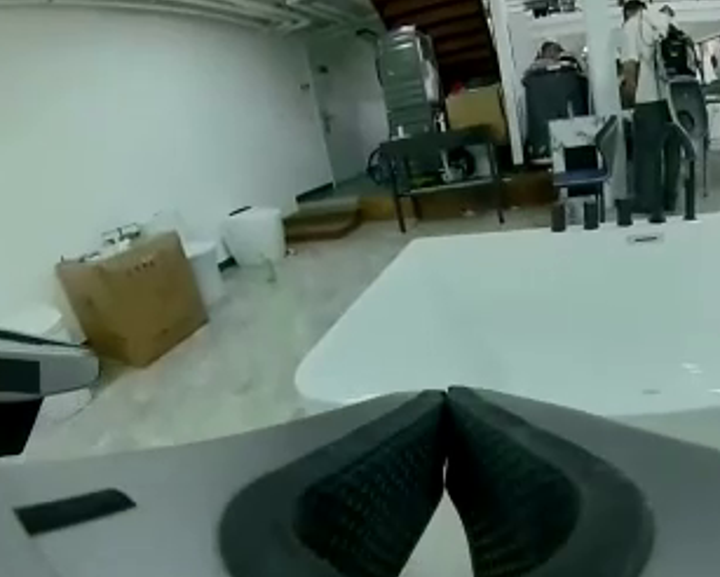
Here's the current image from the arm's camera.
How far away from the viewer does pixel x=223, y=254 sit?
~345.7 cm
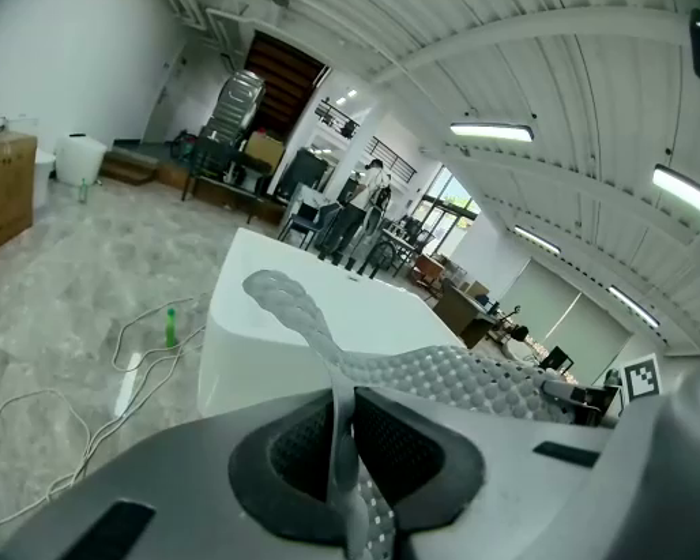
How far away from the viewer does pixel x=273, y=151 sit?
~262.7 cm
